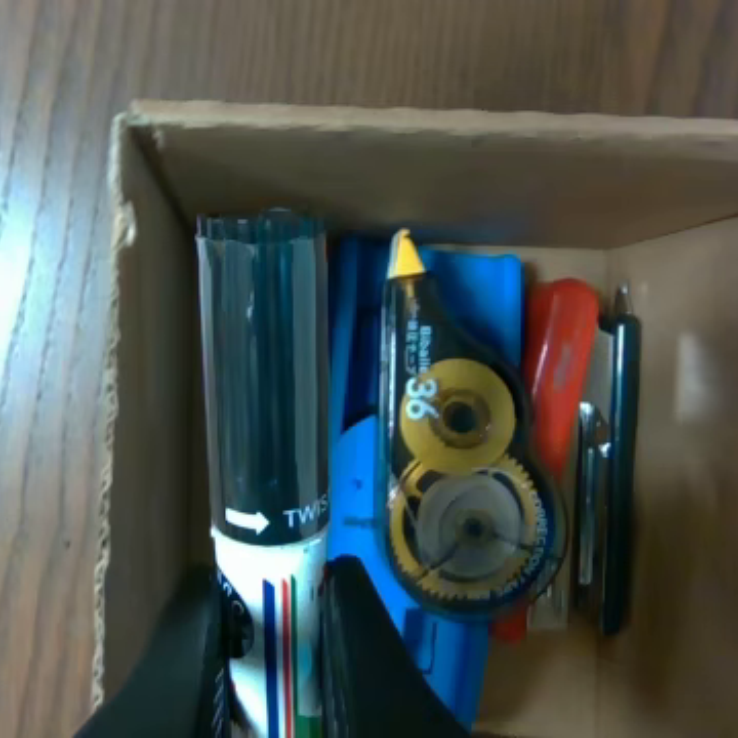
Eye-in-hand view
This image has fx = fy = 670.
**Question:** Longest visible extent of the tape roller seen at column 470, row 511?
**Answer:** 83 millimetres

**Question:** Check whether the tape roller seen at column 470, row 511 measures more than 20 millimetres from side to side.
**Answer:** yes

**Question:** What depth does the camera see the tape roller seen at column 470, row 511 at?
**Answer:** 164 millimetres

